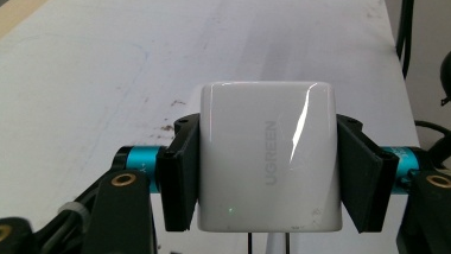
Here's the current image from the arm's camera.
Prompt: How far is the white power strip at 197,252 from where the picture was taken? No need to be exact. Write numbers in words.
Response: One hundred sixty-two millimetres.

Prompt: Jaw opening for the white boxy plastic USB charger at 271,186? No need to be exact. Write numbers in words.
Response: Forty-six millimetres.

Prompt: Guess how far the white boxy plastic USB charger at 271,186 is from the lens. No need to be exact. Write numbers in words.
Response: Eighty-six millimetres.

